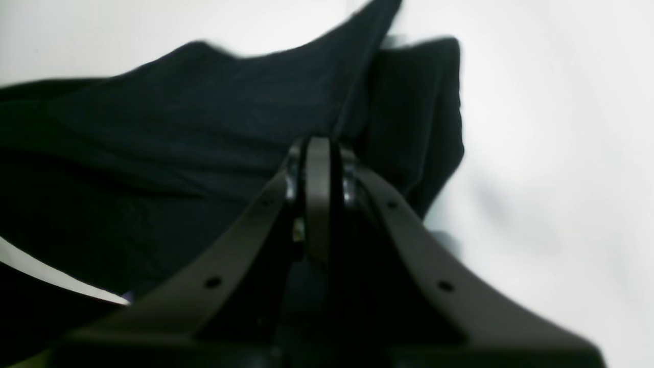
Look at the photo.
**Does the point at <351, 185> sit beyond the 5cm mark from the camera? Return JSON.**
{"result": true}

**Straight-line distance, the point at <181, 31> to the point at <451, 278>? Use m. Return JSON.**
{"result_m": 0.269}

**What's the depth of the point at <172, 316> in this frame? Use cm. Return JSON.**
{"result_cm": 4.9}

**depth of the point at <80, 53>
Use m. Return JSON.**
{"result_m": 0.247}

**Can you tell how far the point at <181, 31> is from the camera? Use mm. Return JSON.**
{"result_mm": 231}

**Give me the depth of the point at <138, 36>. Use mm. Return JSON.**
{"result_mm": 237}

